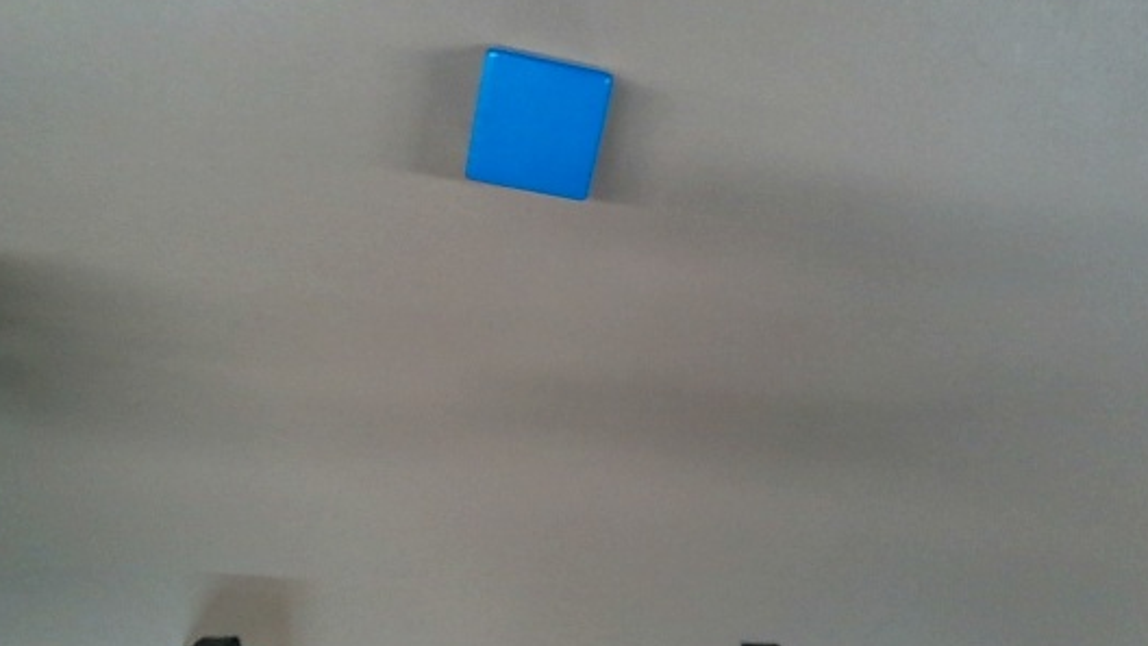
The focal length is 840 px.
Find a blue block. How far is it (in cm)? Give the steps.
Location: (542, 109)
Edge pixels: (525, 188), (551, 60)
Apparent size = sqrt((551 - 525)^2 + (188 - 60)^2) = 131 px
Physical size: about 4.9 cm
Distance = focal length * physical size / apparent size = 840 * 4.9 / 131 = 31.4 cm
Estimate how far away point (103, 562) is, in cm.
45.3
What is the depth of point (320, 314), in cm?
40.4
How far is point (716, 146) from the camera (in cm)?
38.0
